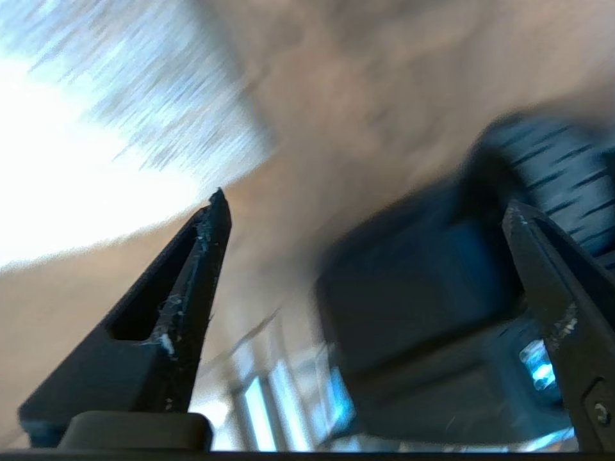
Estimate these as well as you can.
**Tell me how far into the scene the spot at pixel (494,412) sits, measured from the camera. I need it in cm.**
27

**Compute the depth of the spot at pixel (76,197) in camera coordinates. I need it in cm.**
29

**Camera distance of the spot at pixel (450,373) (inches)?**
12

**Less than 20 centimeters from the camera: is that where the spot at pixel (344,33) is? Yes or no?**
no

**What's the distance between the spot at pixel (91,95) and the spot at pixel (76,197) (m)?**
0.09

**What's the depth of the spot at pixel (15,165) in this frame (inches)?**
10

